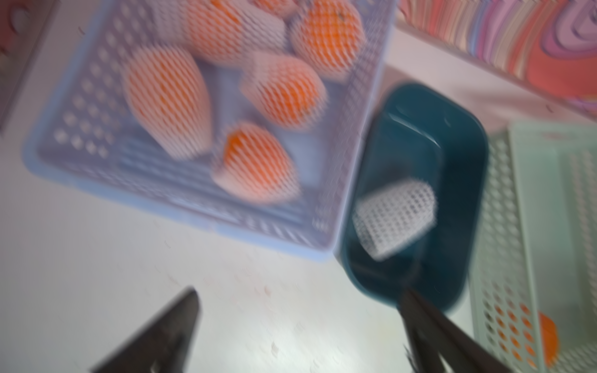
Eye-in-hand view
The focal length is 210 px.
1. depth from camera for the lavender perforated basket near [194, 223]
roughly 6.6 in
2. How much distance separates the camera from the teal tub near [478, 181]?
roughly 10.6 in
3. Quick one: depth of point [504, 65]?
roughly 16.0 in
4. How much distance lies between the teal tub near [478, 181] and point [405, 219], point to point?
roughly 4.5 in
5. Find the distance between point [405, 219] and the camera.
roughly 9.9 in
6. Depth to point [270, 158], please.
roughly 8.1 in
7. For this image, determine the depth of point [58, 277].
roughly 8.3 in
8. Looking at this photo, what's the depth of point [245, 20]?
roughly 8.8 in
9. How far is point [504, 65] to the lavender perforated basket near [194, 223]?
roughly 23.3 in
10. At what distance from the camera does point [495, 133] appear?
roughly 11.0 in
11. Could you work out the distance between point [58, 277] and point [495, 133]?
roughly 21.1 in
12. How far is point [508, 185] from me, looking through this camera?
roughly 10.5 in
